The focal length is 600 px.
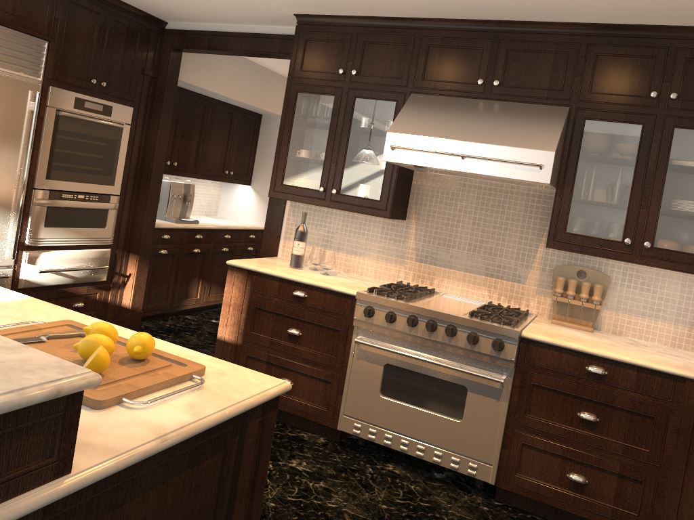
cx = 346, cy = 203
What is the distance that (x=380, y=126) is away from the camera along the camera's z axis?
378cm

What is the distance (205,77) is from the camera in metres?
5.40

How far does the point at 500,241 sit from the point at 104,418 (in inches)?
113

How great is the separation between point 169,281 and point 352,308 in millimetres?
2579

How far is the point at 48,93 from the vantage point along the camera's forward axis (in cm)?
406

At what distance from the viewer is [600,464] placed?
2.88m

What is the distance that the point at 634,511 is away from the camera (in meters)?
2.82

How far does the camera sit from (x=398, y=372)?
3.32 m

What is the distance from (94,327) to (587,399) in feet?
7.71

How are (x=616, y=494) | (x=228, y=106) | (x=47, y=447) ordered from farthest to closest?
(x=228, y=106), (x=616, y=494), (x=47, y=447)

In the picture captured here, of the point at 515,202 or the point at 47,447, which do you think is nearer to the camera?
the point at 47,447

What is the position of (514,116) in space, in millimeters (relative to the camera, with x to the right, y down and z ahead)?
(930, -487, 3332)

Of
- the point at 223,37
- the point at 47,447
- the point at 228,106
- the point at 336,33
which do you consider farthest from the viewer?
the point at 228,106

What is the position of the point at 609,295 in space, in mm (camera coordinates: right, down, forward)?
(1514, 531, 3450)

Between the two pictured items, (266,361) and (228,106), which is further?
(228,106)

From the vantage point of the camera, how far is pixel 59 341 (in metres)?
1.65

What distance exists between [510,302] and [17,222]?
3.23 metres

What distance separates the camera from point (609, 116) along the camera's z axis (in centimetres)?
322

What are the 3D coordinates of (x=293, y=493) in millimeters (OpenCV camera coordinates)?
(-254, 1387, 2855)

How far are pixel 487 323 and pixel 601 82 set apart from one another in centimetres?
145

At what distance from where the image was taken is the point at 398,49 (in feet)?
12.3

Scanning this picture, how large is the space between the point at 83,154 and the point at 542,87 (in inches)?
126

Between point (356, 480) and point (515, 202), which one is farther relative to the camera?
point (515, 202)
